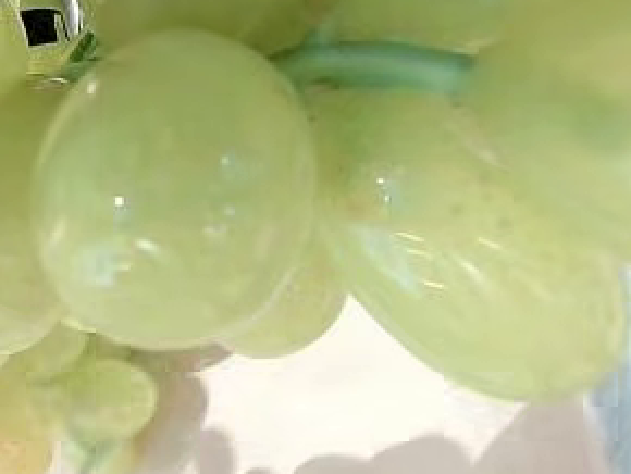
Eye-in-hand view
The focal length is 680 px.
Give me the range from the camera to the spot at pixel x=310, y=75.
8.3 cm.
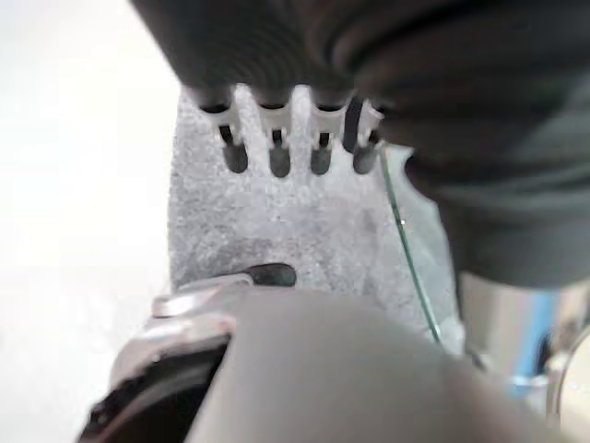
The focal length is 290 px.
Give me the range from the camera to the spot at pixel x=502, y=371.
10.4 cm.
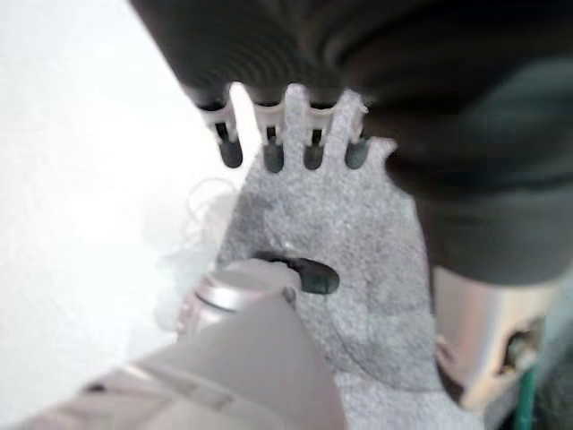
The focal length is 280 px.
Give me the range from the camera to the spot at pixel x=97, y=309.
57.8 cm.
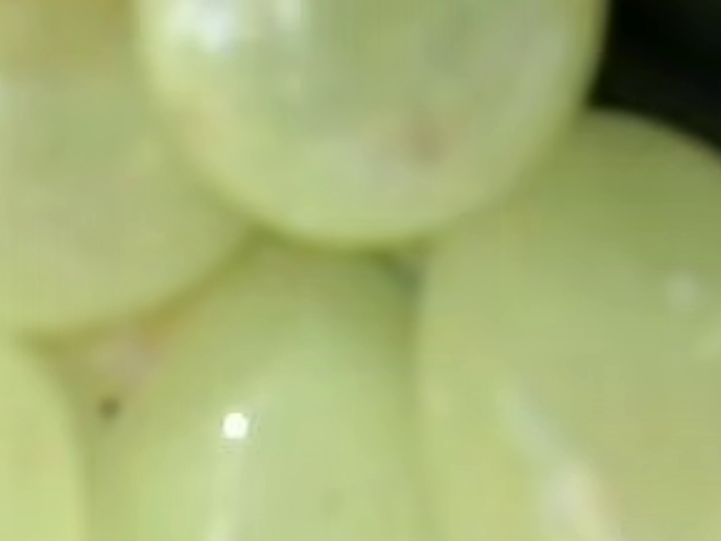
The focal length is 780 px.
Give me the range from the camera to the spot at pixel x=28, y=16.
5.9 cm.
